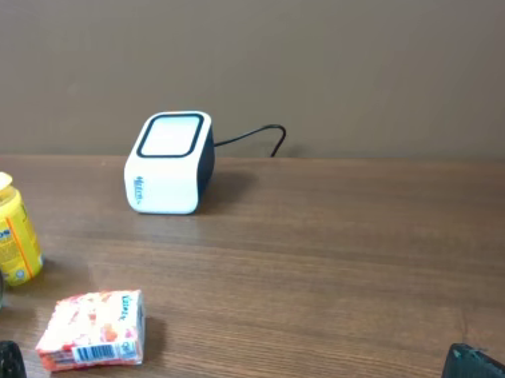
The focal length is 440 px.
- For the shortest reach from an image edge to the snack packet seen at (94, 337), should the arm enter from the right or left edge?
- Left
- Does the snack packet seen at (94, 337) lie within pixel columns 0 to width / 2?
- Yes
